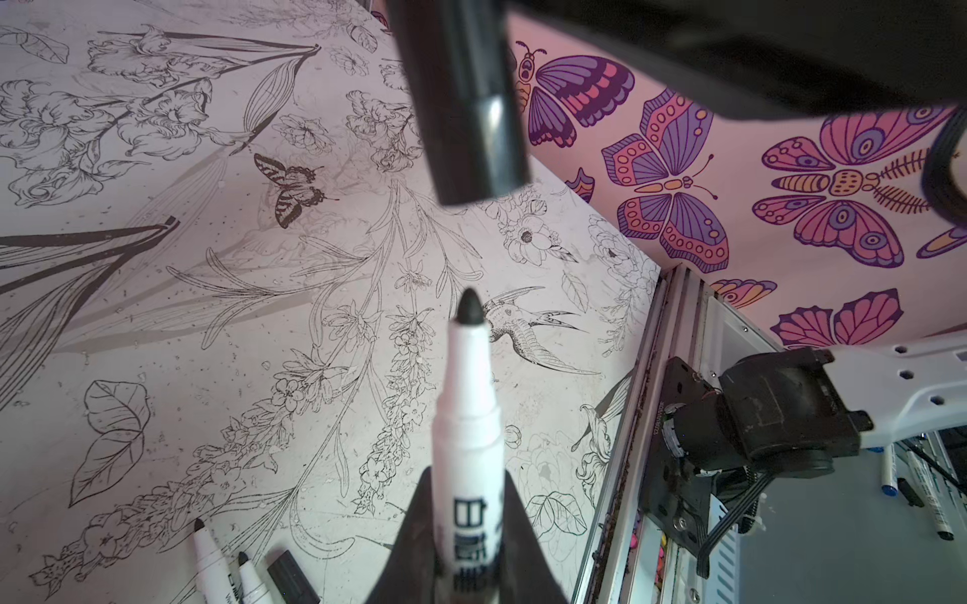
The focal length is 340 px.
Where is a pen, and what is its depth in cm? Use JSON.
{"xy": [468, 426], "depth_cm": 5.8}
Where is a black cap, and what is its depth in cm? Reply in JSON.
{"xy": [287, 575], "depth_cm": 19.9}
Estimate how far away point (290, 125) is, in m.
0.39
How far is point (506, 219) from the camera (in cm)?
45.7
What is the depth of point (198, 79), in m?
0.36
